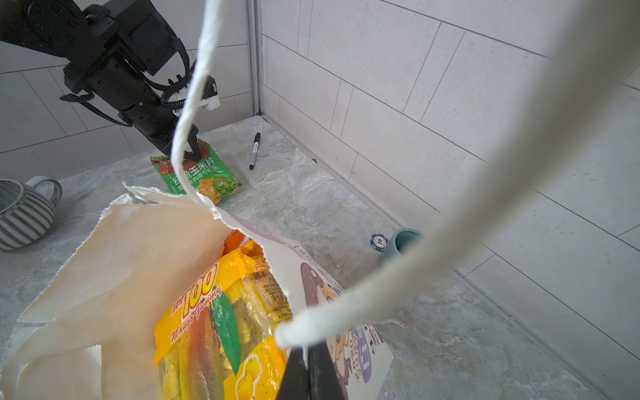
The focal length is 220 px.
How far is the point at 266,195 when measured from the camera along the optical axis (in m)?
0.521

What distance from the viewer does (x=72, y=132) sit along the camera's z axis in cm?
51.4

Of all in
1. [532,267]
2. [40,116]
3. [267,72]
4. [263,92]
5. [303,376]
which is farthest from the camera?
[263,92]

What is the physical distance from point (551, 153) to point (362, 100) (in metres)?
0.316

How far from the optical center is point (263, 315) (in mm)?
195

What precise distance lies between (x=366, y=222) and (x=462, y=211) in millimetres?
183

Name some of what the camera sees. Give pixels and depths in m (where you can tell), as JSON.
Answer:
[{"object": "striped mug", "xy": [24, 211]}, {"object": "orange-yellow snack packet", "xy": [214, 329], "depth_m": 0.207}, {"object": "grey-blue cup", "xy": [401, 242]}, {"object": "white paper bag", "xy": [139, 249]}, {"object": "white cord handle", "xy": [450, 224]}, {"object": "black-and-white marker pen", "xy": [255, 152], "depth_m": 0.600}]

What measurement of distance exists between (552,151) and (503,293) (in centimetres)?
26.3

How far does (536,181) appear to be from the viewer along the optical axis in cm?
33.2

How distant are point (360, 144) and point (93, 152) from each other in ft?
2.170

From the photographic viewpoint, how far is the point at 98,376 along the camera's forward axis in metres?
0.241

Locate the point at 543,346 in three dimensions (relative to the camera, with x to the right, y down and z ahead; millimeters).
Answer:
(418, 217, 397)

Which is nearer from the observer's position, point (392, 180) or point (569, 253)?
point (569, 253)

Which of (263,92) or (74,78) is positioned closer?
(74,78)

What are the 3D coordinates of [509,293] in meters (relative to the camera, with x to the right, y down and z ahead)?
(0.382, 0.139, 0.424)

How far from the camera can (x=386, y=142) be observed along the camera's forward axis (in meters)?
0.482

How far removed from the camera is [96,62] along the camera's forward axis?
0.281m

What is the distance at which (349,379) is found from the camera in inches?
6.22
